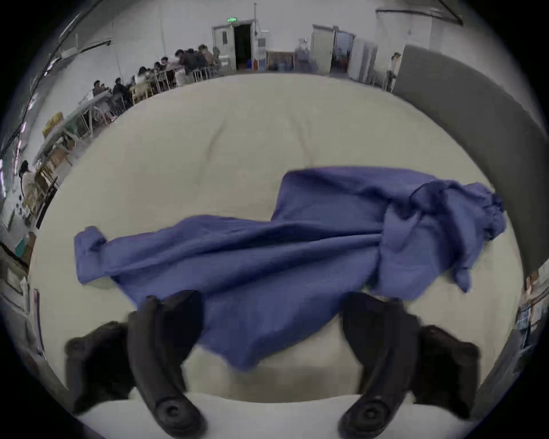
Q1. For this image, determine the depth of point (x=332, y=81). [millimeters] Just the number.
A1. 587

